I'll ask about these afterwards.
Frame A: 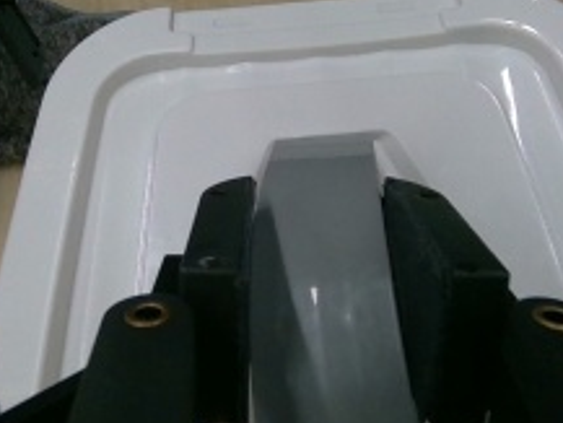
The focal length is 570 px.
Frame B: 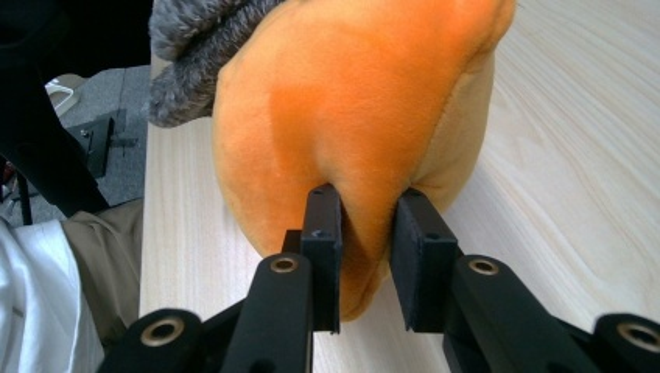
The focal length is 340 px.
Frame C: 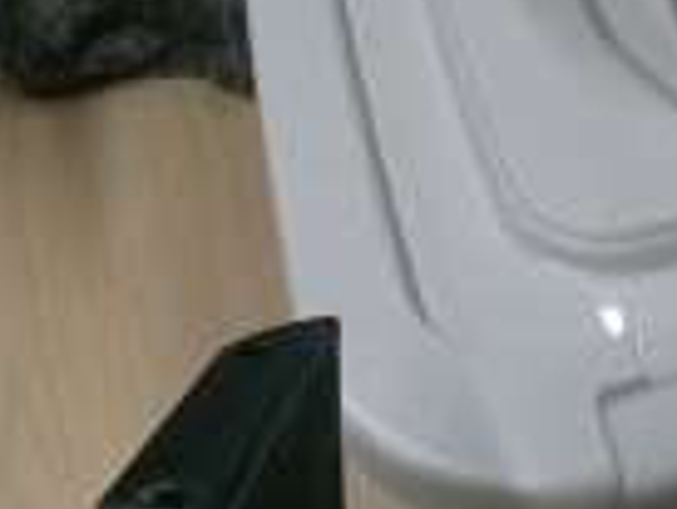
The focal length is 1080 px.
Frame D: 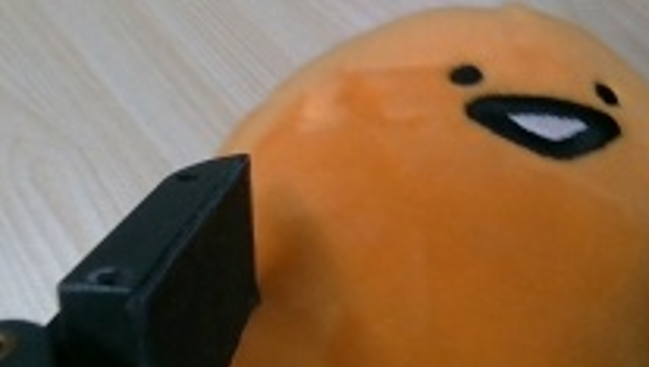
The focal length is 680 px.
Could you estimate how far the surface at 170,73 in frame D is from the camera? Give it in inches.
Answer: Roughly 10.4 in
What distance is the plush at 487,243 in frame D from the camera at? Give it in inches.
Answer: Roughly 4.2 in
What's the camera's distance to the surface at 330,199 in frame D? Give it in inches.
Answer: Roughly 4.7 in
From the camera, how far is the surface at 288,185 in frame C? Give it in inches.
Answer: Roughly 6.9 in
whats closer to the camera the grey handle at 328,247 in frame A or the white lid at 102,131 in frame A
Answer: The grey handle
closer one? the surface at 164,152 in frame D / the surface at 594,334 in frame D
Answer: The surface at 594,334 in frame D
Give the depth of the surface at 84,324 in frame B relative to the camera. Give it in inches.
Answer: Roughly 10.2 in
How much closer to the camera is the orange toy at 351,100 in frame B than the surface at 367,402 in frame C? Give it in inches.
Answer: 2.4 in
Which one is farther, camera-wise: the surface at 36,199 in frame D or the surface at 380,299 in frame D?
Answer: The surface at 36,199 in frame D
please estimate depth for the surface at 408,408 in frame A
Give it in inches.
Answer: Roughly 3.1 in
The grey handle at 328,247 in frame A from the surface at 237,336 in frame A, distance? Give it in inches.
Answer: Roughly 1.0 in
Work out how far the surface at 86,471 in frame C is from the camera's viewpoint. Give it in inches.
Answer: Roughly 12.6 in
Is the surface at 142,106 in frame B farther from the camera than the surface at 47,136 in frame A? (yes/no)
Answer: Yes
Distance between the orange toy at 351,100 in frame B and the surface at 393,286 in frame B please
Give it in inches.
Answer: Roughly 4.7 in
